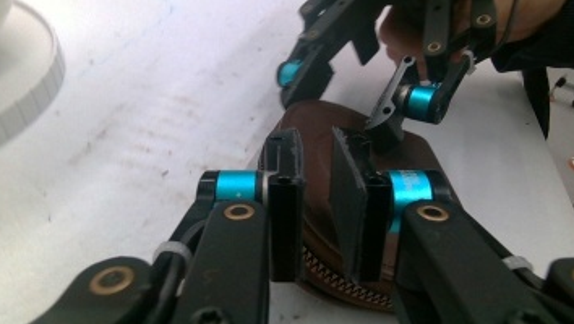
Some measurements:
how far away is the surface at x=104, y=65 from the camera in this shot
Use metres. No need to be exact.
0.21 m.

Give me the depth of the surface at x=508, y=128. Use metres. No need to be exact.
0.26 m.

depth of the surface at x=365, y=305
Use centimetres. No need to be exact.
13 cm.

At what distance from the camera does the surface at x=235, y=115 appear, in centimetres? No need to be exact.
21 cm.

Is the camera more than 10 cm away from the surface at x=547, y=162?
Yes.

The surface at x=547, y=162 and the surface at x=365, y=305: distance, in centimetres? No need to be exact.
19 cm.

